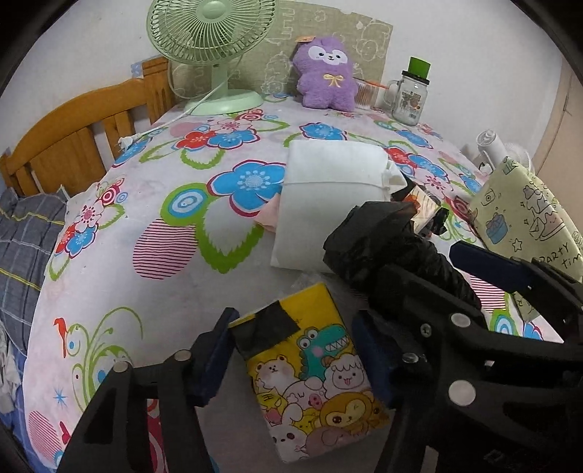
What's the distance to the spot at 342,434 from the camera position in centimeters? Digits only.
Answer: 7
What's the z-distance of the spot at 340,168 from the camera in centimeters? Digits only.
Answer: 13
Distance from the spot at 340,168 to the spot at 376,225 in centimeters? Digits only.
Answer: 5
